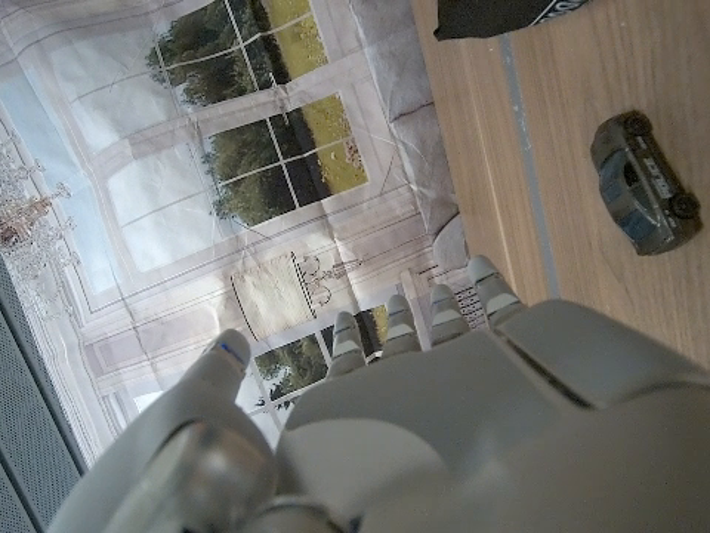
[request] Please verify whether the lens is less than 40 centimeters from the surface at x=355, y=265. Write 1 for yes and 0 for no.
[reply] 0
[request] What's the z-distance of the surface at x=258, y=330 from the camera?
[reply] It's 55 centimeters away.
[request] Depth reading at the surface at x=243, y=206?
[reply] 53 centimeters, roughly.
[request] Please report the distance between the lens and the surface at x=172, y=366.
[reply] I'd estimate 56 centimeters.
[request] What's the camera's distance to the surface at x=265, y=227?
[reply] Looks like 54 centimeters.
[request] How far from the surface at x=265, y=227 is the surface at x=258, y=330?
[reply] approx 16 centimeters
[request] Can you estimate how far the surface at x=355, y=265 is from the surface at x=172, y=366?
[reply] 36 centimeters or so.
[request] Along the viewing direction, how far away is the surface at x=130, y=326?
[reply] I'd say 57 centimeters.
